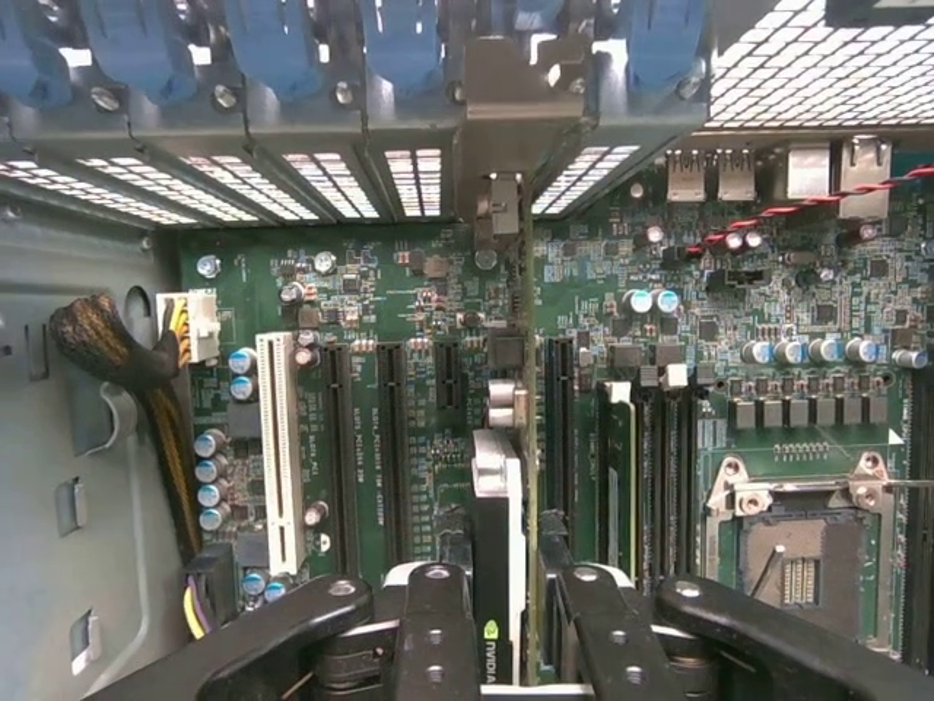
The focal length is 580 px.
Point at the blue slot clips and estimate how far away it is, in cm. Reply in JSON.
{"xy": [279, 44], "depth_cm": 8.7}
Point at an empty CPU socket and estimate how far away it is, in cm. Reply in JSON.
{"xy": [803, 548], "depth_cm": 22.4}
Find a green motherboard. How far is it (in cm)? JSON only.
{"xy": [425, 292], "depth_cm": 21.2}
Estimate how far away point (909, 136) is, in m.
0.185
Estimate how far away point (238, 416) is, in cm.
20.8
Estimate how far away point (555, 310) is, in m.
0.214
